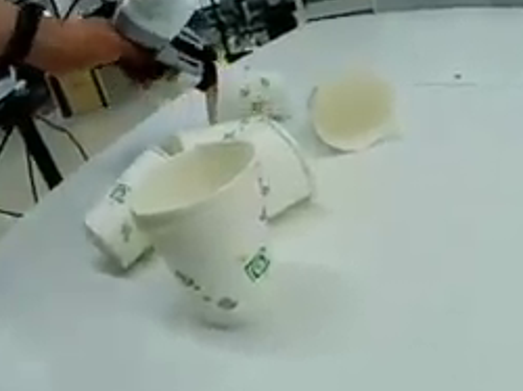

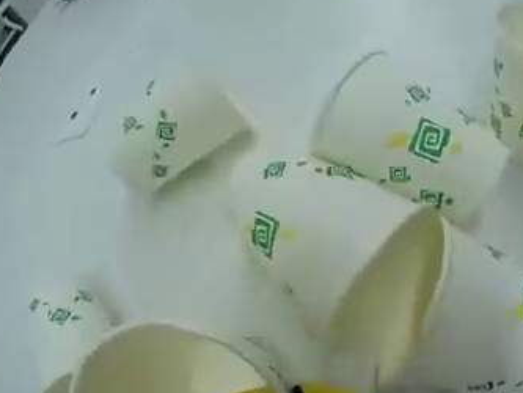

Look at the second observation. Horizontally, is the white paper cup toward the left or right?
Right
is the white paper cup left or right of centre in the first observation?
Right
